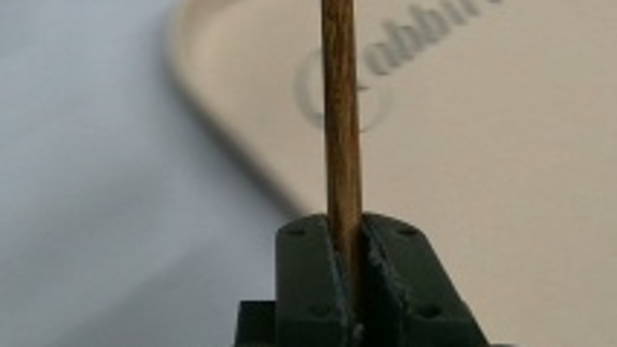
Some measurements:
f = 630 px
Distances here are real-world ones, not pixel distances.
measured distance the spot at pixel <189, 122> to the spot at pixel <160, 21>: 4.0 cm
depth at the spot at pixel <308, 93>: 19.9 cm
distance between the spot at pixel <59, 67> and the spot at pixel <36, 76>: 0.7 cm
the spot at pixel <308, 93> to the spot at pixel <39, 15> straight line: 8.7 cm
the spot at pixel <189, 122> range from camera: 18.6 cm
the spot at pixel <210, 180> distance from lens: 17.8 cm
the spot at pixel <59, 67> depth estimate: 18.7 cm
